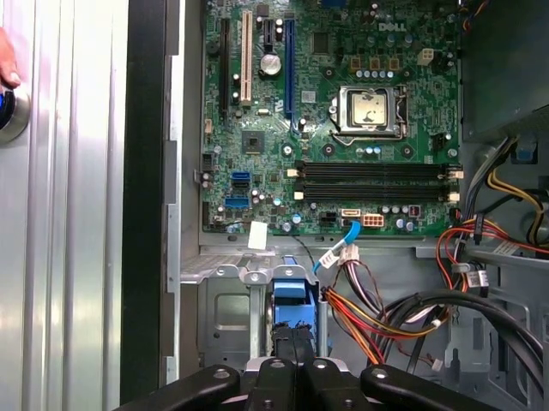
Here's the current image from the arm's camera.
**Question:** Please determine how far apart the blue bracket at (292, 295) and the surface at (97, 259) are.
**Answer:** Best guess: 24.9 cm.

**Question:** How far from the surface at (310, 227) is the surface at (355, 115)?
**Answer:** It's about 11.5 cm.

**Question:** Is the distance from the camera to the surface at (310, 227) smaller than the distance from the camera to the blue bracket at (292, 295)? Reply YES or NO.
**Answer:** NO

**Question:** I need the actual distance from the surface at (70, 229) to the surface at (15, 318), not the on-screen one.
**Answer:** Around 10.5 cm.

**Question:** Depth reading at the surface at (15, 318)?
**Answer:** Approximately 33.8 cm.

**Question:** What's the distance to the surface at (97, 259) from the camera position?
**Answer:** 34.0 cm from the camera.

**Question:** the surface at (355, 115) or the surface at (162, 70) nearer to camera
**Answer:** It looks like the surface at (162, 70) is nearer.

